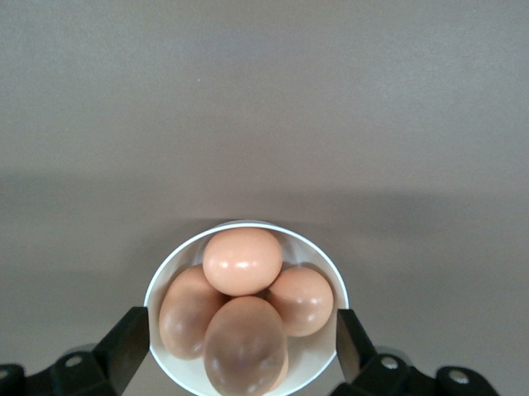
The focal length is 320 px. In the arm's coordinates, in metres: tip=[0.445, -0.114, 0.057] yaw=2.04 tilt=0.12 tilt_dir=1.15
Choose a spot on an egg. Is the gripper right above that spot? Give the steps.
Egg: pixel (243, 257)
Spot straight below the gripper: (245, 315)
Offset right in the image: about 0.000 m
Offset up in the image: about 0.027 m
Image right, in the arm's axes = (cos(yaw), sin(yaw)) = (cos(2.04), sin(2.04)) = (-0.452, 0.892)
Image up, in the arm's axes = (-sin(yaw), cos(yaw)) = (-0.892, -0.452)
Move = offset right * image right + offset up * image up = 0.000 * (-0.452, 0.892) + 0.027 * (-0.892, -0.452) = (-0.024, -0.012) m
Target = tip + move = (0.445, -0.114) + (-0.024, -0.012) = (0.421, -0.126) m
Distance to move = sqrt((-0.024)^2 + (-0.012)^2) = 0.027 m
Lined up (within 0.02 m)? 0.027 >= 0.02, so no
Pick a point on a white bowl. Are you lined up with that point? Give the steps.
White bowl: pixel (311, 352)
Spot straight below the gripper: (245, 315)
Offset right in the image: about 0.040 m
Offset up in the image: about -0.042 m
Image right, in the arm's axes = (cos(yaw), sin(yaw)) = (cos(2.04), sin(2.04)) = (-0.452, 0.892)
Image up, in the arm's axes = (-sin(yaw), cos(yaw)) = (-0.892, -0.452)
Move = offset right * image right + offset up * image up = 0.040 * (-0.452, 0.892) + (-0.042) * (-0.892, -0.452) = (0.019, 0.055) m
Target = tip + move = (0.445, -0.114) + (0.019, 0.055) = (0.464, -0.059) m
Distance to move = sqrt(0.019^2 + 0.055^2) = 0.058 m
Lined up (within 0.02 m)? 0.058 >= 0.02, so no
